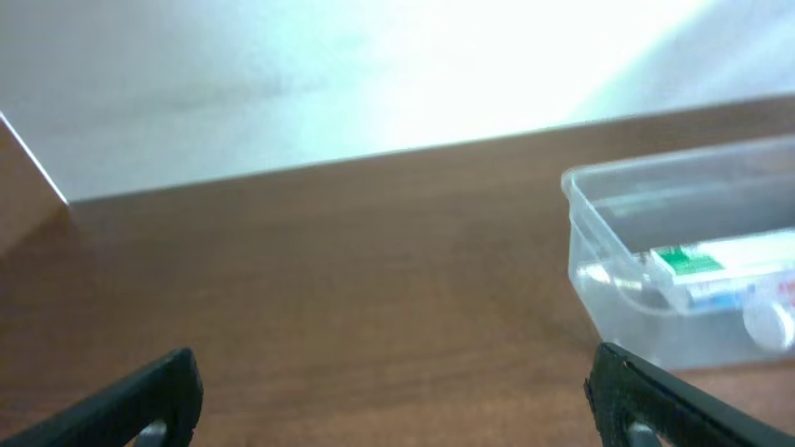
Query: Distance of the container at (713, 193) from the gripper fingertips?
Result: 13.9 inches
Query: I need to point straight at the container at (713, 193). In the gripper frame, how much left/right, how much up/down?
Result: 10.2 inches to the right, 1.9 inches down
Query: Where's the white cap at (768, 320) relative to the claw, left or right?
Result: right
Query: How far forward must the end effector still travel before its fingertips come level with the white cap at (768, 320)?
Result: 4.7 inches
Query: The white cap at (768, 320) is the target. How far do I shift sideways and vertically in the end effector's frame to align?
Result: 8.8 inches to the right, 3.4 inches down
